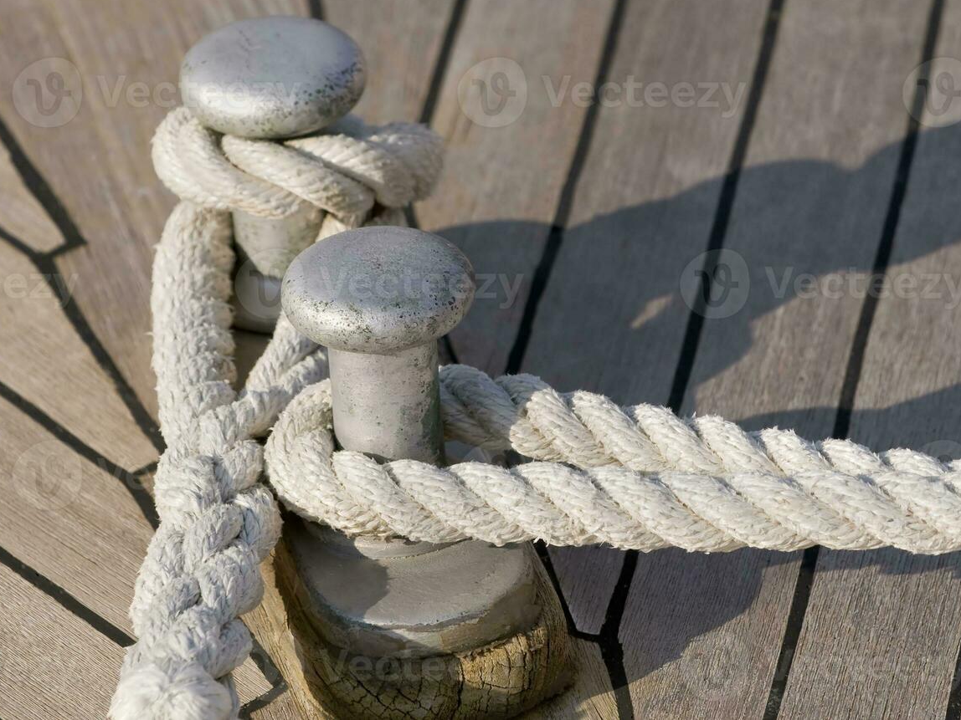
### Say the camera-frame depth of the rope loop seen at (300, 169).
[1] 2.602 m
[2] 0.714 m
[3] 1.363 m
[2] 0.714 m

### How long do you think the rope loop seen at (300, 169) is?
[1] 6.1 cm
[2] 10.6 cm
[2] 10.6 cm

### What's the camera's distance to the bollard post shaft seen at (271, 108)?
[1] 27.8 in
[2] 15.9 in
[1] 27.8 in

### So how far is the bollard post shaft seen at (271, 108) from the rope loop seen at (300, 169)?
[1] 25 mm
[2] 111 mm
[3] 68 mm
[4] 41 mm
[1] 25 mm

